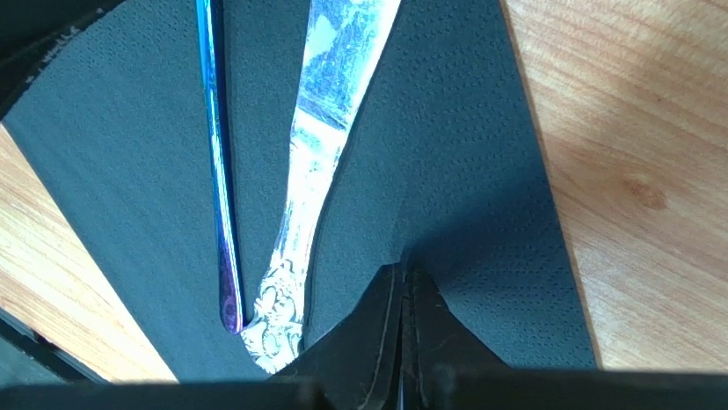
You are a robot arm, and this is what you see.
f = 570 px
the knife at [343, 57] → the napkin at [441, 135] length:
28 millimetres.
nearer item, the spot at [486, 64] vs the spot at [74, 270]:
The spot at [486, 64].
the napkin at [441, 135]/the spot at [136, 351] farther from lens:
The spot at [136, 351].
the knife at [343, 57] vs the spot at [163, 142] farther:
The spot at [163, 142].
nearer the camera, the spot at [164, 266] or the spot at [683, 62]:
The spot at [683, 62].
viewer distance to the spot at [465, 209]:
131 millimetres.
